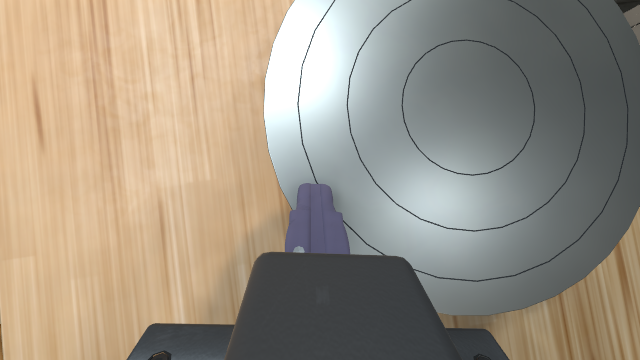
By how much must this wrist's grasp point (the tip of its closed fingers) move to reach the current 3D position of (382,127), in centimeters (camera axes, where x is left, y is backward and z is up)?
(-4.9, -0.9, 4.8)

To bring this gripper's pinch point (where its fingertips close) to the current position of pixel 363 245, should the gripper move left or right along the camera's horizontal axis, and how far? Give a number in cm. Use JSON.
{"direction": "right", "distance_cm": 3.4}

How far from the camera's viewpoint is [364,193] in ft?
0.571

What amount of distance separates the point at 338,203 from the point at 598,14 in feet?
0.822

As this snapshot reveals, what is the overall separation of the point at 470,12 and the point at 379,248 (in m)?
0.188

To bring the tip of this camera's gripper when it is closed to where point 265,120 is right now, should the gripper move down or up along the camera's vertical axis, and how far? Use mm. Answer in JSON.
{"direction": "up", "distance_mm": 52}

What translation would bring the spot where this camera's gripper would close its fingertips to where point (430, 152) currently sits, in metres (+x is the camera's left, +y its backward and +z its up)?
(-0.083, -0.010, 0.030)

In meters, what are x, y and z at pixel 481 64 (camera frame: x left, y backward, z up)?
(-0.120, -0.185, 0.086)

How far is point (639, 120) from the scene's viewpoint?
19.0 centimetres

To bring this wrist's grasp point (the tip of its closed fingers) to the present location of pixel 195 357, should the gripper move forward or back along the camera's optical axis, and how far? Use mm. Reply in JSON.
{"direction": "back", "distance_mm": 118}

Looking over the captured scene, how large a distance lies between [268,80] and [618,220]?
27.6cm

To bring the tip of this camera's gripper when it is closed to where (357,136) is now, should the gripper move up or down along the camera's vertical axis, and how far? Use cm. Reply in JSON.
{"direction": "up", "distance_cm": 4.1}

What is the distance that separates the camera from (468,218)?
0.582ft

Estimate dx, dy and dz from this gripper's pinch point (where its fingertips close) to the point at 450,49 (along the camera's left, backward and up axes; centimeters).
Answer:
(-10.1, -1.6, 10.7)

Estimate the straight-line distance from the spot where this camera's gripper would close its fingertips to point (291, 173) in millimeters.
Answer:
22

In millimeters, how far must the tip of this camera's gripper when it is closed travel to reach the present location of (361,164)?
40

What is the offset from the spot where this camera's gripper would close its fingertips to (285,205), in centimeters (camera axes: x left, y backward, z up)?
(3.6, -11.7, -1.9)

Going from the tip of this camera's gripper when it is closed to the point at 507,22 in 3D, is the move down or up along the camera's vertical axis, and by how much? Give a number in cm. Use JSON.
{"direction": "up", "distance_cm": 12.9}

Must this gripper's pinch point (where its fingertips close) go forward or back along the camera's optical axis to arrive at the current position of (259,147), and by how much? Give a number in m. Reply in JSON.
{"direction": "forward", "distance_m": 0.119}

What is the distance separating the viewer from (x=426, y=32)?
0.184 metres
